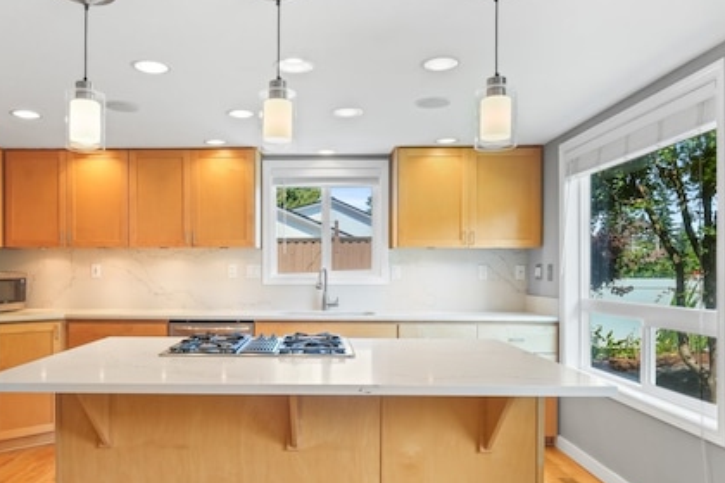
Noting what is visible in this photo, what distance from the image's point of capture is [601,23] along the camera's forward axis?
2.32 meters

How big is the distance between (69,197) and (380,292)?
2459 mm

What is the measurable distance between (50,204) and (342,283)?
7.46ft

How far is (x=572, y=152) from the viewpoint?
3.82 meters

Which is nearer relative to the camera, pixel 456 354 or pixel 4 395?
pixel 456 354

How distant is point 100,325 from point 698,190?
3568 millimetres

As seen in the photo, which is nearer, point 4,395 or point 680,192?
point 680,192

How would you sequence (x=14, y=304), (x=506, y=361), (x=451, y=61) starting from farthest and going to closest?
(x=14, y=304)
(x=451, y=61)
(x=506, y=361)

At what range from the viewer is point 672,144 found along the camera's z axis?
114 inches

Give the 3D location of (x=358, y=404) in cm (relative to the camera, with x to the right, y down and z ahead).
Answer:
(-2, 57, 197)

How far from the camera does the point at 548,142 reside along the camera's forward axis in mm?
4223

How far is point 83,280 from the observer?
4409mm

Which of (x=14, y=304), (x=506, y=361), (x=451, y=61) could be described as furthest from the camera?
(x=14, y=304)

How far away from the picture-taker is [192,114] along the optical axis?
3.39m

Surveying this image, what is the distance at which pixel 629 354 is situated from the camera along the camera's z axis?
327cm

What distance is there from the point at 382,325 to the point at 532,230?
4.33 feet

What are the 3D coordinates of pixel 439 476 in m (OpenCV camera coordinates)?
(0.27, 0.82, 1.98)

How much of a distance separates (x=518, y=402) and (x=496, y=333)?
197cm

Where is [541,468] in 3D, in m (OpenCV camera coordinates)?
(0.62, 0.79, 2.01)

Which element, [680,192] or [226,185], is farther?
[226,185]

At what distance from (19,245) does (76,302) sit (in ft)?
1.99

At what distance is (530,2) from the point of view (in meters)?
2.13

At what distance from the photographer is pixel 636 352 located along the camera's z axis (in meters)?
3.19
